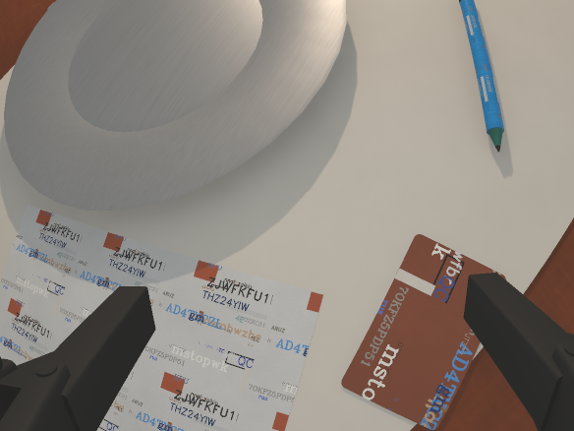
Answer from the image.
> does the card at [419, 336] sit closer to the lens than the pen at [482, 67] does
Yes.
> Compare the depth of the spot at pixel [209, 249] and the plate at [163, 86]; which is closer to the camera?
The spot at pixel [209, 249].
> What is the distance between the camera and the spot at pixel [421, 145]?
8.7 inches.
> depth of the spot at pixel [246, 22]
10.4 inches.
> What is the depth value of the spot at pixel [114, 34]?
11.1 inches.
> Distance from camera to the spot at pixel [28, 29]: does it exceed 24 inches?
No.
